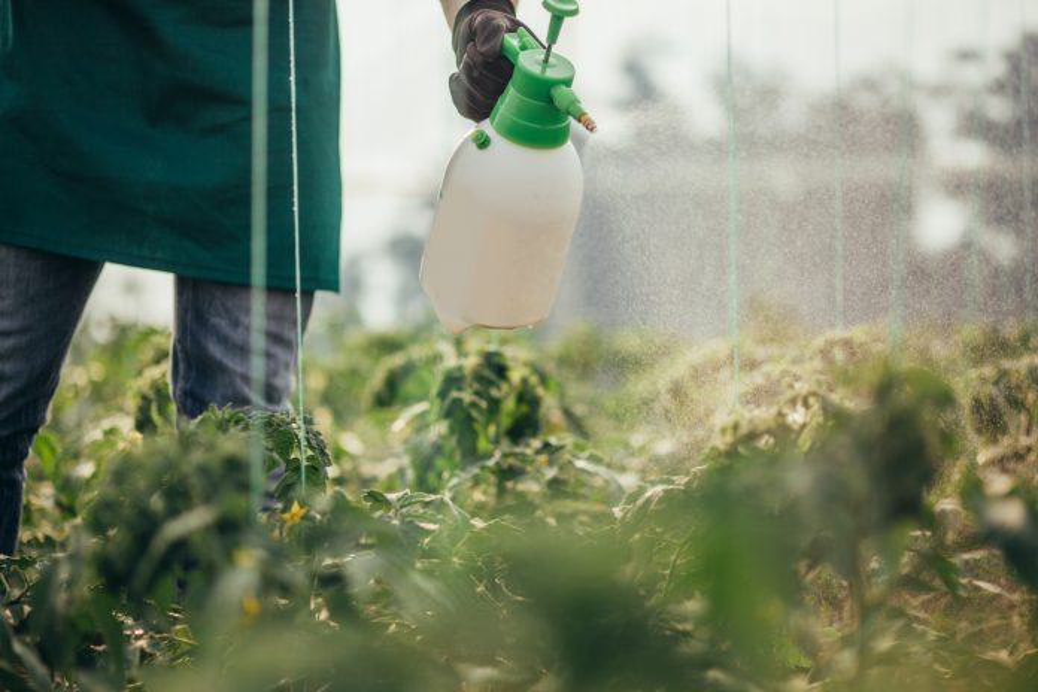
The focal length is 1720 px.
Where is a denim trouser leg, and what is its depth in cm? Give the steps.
Location: (230, 346)
Edge pixels: (172, 376), (312, 303)
Size in pixels = √((312 − 172)² + (376 − 303)²) = 158 px
True size ≈ 17.2 cm
Distance = focal length × true size / size in pixels = 1720 × 17.2 / 158 = 187.2 cm
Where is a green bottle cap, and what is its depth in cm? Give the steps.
Location: (537, 94)
Edge pixels: (537, 148), (548, 0)
Size in pixels = √((548 − 537)² + (148 − 0)²) = 148 px
True size ≈ 13.8 cm
Distance = focal length × true size / size in pixels = 1720 × 13.8 / 148 = 160.4 cm
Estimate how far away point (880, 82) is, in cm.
193.3
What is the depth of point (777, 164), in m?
2.028
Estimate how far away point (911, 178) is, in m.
1.855
